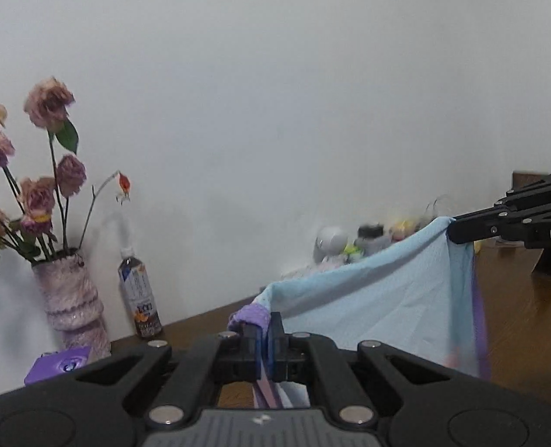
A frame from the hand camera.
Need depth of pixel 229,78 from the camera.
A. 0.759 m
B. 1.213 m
A.
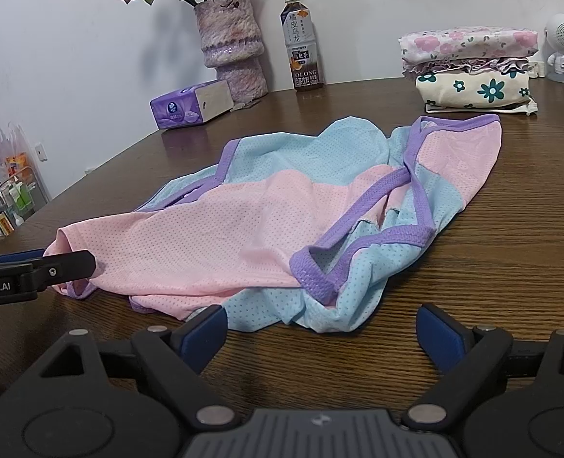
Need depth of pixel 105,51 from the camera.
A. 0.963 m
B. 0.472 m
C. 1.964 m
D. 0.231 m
A.
